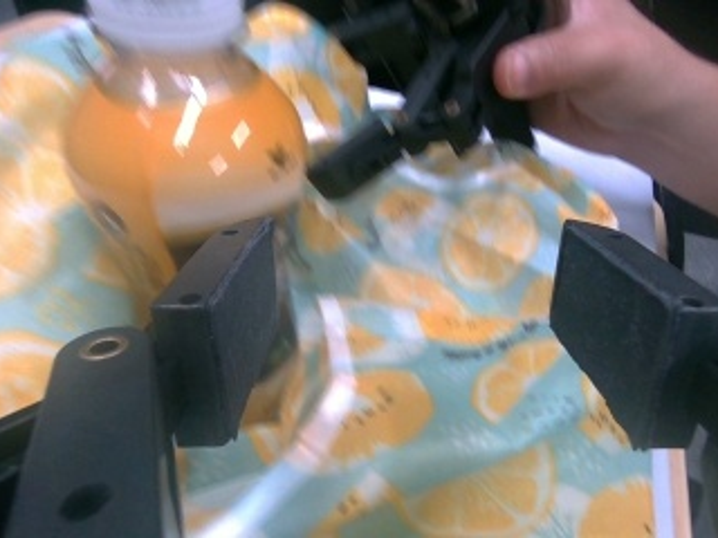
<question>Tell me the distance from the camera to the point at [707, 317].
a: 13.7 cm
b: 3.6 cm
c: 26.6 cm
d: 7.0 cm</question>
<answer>d</answer>
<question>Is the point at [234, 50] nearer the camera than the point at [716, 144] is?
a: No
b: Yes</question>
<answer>b</answer>
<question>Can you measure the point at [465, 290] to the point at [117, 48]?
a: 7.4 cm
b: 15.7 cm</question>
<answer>b</answer>
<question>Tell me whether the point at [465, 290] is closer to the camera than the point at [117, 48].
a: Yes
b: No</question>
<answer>b</answer>
